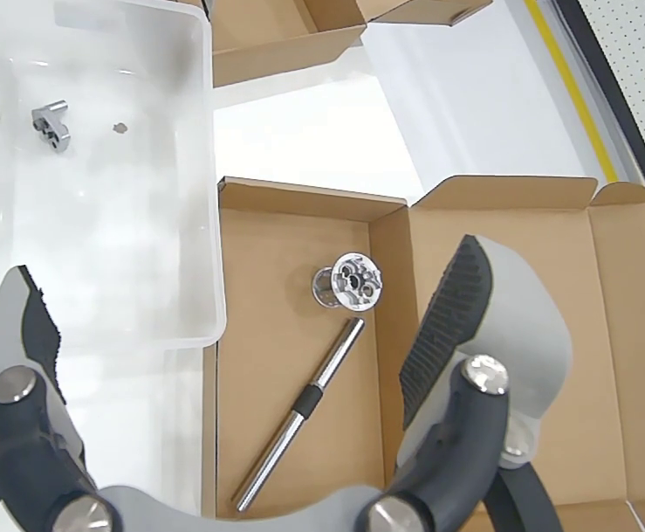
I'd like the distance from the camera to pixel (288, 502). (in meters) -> About 0.421 meters.
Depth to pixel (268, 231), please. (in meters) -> About 0.454 meters.
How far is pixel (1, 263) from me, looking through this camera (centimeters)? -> About 32.0 centimeters.
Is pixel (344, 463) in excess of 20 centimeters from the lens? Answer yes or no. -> Yes.
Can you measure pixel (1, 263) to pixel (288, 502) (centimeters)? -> About 34.4 centimeters.
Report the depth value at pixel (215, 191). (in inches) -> About 13.3 inches.
